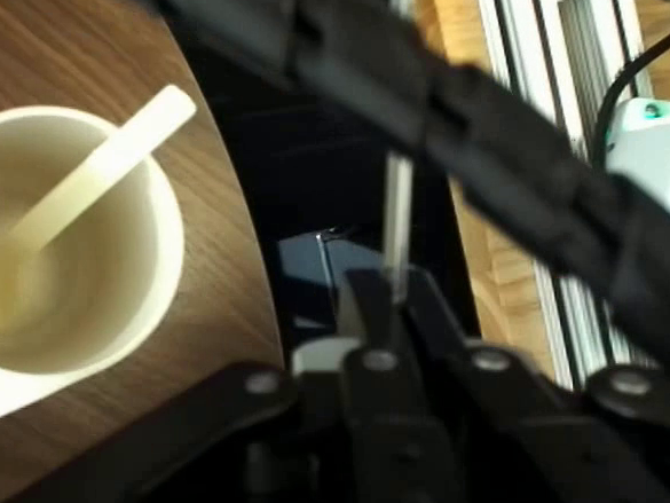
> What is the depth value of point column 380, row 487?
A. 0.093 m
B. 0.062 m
A
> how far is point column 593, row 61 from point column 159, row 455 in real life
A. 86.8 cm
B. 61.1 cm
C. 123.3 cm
B
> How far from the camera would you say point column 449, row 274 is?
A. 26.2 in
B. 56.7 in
A
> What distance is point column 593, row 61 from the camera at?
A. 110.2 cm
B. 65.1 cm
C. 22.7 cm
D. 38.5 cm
B
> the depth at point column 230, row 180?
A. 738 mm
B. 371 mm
B
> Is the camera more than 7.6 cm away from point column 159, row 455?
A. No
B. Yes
B
